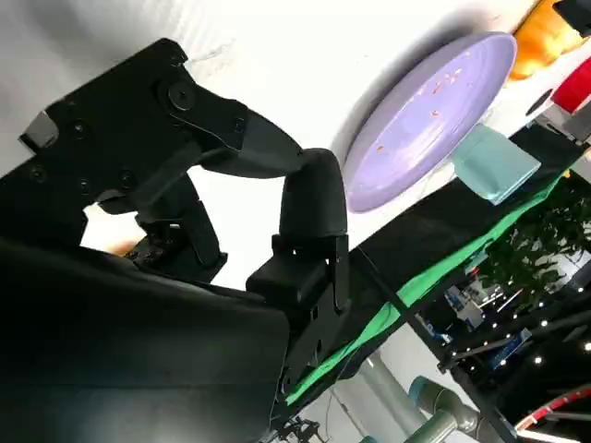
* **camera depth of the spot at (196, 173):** 21.7 centimeters.
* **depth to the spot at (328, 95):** 23.3 centimeters.
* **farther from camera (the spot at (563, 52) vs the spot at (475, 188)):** The spot at (475, 188).
